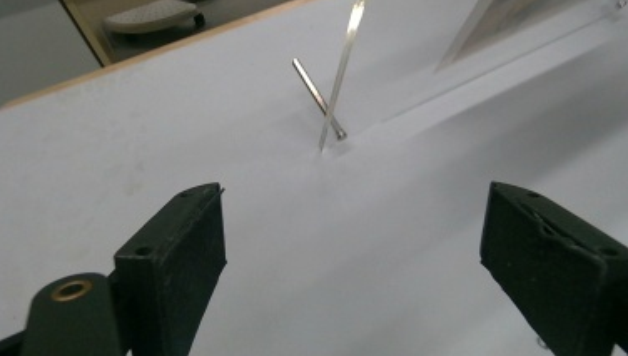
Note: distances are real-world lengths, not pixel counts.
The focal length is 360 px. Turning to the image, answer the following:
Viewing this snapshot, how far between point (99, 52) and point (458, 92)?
1.31 metres

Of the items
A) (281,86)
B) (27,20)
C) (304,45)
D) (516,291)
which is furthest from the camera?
(27,20)

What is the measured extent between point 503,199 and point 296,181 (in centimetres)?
16.8

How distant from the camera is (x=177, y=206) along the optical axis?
0.277 ft

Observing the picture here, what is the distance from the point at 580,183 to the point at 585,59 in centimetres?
14.4

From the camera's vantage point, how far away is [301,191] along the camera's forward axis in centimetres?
24.0

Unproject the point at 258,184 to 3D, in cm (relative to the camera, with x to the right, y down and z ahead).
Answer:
(-3.8, 0.5, 24.8)

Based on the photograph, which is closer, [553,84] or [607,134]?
[607,134]

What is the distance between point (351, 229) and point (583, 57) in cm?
25.9

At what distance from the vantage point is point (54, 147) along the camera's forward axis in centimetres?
29.7

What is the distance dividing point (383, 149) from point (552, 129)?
119 mm

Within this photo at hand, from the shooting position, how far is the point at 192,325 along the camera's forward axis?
0.08 m

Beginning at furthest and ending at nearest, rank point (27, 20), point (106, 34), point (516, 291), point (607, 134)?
1. point (106, 34)
2. point (27, 20)
3. point (607, 134)
4. point (516, 291)

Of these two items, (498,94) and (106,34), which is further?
(106,34)

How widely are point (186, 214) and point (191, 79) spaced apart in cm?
29.6

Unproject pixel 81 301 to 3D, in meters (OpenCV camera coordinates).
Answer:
(-0.039, 0.021, 0.060)

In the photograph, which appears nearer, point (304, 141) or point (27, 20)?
point (304, 141)

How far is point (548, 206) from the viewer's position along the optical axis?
8.2cm

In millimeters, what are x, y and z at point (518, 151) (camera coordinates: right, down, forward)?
(138, -18, 244)

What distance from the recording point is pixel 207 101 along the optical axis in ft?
1.04

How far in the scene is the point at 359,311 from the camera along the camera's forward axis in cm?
18.4

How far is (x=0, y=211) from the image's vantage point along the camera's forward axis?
256 millimetres

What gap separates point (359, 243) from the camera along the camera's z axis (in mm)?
210
